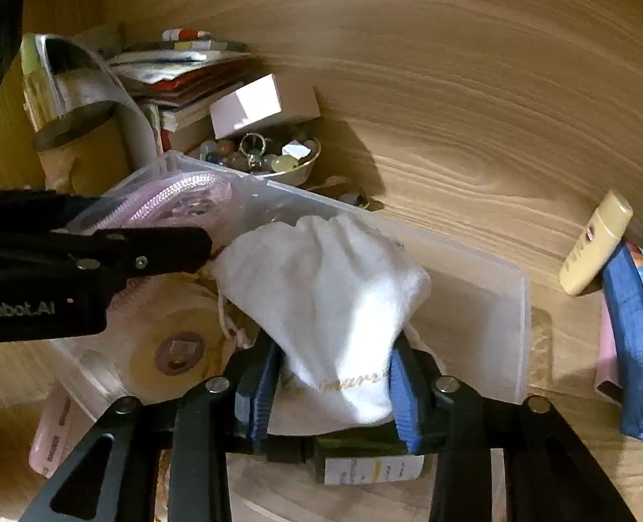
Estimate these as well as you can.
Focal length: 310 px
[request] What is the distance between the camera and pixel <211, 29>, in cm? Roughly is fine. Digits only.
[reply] 25
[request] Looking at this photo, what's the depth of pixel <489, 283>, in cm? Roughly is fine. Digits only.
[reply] 16
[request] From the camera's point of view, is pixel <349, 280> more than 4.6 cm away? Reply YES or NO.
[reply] YES
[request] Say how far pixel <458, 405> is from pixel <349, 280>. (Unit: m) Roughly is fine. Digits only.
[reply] 0.06
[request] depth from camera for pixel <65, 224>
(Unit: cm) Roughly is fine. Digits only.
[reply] 12
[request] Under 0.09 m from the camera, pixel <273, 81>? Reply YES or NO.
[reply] NO
